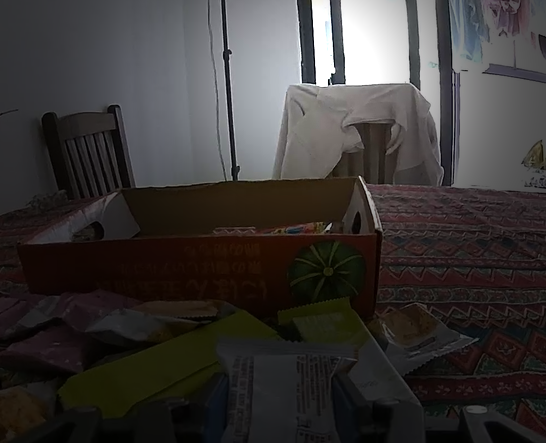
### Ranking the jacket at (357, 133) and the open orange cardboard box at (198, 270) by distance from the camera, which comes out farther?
The jacket.

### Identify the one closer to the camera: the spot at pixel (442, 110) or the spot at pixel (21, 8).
The spot at pixel (21, 8).

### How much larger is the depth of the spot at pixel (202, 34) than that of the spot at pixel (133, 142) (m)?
0.4 m.

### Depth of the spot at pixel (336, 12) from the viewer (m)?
2.0 m.

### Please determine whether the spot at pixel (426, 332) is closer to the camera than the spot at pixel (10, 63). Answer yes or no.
Yes.

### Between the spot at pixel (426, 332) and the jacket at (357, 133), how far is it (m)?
1.1 m.

